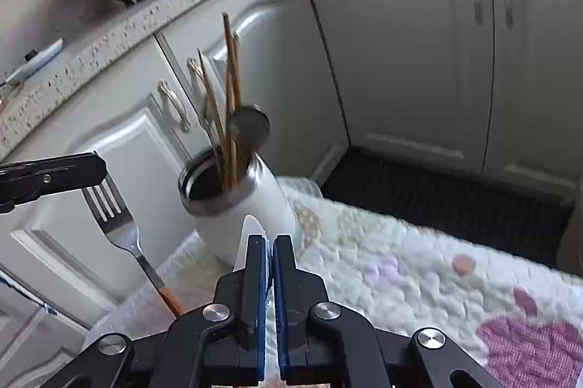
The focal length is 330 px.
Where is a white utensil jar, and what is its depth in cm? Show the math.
Position in the image: (217, 210)
Opposite edges: (195, 223), (276, 182)
Apparent span = √((276 - 195)² + (223 - 182)²) = 91 px
Real span ≈ 8.7 cm
Depth = focal length × real span / apparent span = 330 × 8.7 / 91 = 31.5 cm
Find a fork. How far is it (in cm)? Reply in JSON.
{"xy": [109, 210], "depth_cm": 18.9}
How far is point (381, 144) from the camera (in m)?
1.019
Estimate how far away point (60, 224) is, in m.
0.452
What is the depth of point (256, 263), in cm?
10.0
